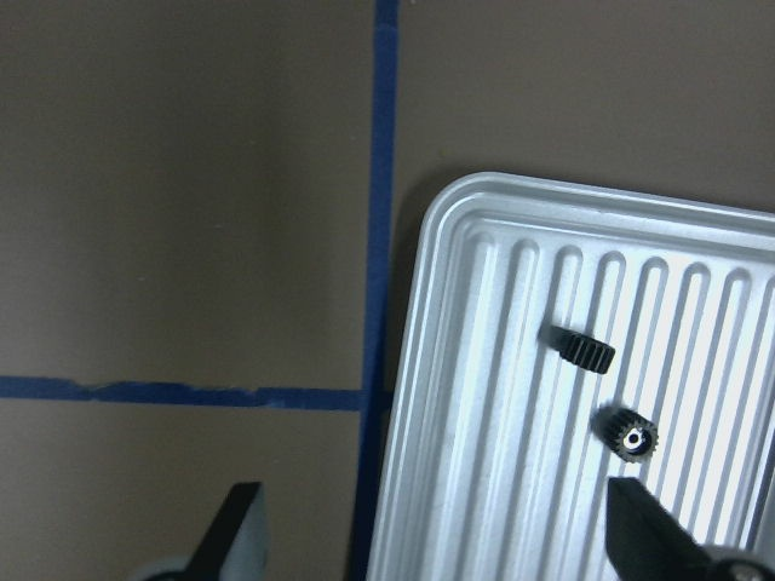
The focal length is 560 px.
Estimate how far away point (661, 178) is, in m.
0.237
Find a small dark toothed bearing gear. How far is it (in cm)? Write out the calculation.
Position in the image: (623, 430)
Edge pixels: (597, 416), (653, 450)
Size in pixels = √((653 - 597)² + (450 - 416)²) = 66 px
True size ≈ 2.8 cm
Distance from the camera = focal length × true size / size in pixels = 560 × 2.8 / 66 = 23.8 cm
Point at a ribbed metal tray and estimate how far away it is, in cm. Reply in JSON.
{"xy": [497, 472], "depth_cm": 24.7}
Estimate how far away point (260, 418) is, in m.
0.239
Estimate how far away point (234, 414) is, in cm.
23.8
